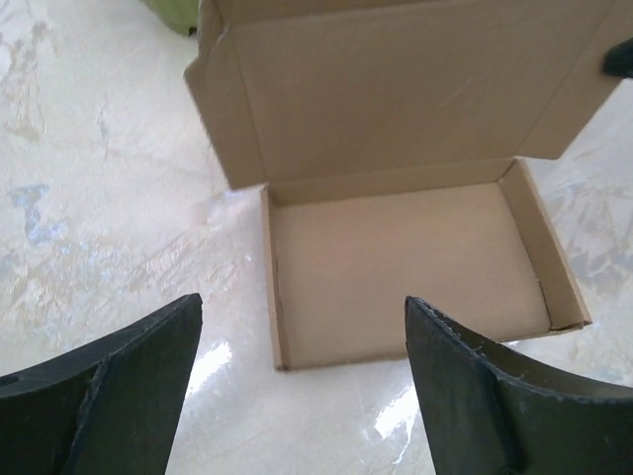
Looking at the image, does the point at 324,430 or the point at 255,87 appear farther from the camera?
the point at 324,430

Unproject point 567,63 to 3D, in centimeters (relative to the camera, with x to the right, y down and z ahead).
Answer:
(13.4, -9.7, 20.9)

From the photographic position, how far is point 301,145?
244mm

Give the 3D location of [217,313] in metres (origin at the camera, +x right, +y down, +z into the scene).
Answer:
(-0.082, 0.056, 0.300)

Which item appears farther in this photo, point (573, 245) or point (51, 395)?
point (573, 245)

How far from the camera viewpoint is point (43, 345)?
0.29 metres

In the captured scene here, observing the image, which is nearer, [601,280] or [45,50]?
[601,280]

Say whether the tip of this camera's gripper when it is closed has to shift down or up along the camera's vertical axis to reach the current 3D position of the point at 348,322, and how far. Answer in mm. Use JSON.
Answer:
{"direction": "down", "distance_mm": 37}

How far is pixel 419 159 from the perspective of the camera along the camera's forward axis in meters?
0.28

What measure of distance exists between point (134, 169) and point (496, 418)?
335 mm

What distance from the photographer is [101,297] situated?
0.30 metres

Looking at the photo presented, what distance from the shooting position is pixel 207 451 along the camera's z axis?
276mm

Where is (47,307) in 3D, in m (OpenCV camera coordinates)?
(-0.215, 0.052, 0.298)

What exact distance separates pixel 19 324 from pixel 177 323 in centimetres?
25.8

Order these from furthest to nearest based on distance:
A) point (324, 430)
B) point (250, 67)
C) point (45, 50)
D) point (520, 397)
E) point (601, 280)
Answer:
point (45, 50) > point (601, 280) > point (324, 430) > point (250, 67) > point (520, 397)

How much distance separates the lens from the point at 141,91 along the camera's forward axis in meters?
0.35

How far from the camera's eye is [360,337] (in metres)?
0.29

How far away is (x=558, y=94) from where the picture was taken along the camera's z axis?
228 mm

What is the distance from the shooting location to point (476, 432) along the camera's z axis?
0.08 metres

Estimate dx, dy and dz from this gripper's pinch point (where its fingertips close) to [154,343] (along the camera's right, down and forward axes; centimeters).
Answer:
(-3.8, 0.4, -4.4)

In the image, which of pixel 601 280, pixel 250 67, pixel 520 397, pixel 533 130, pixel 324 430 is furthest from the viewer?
pixel 601 280

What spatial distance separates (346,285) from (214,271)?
106 millimetres

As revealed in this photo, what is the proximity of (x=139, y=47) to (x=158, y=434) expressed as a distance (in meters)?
0.37

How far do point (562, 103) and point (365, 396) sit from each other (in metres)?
0.24

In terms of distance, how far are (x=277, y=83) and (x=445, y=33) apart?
0.09m

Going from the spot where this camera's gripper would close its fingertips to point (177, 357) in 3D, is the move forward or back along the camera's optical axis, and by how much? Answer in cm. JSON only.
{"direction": "back", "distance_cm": 2.6}

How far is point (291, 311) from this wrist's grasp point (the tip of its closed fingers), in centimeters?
14.7
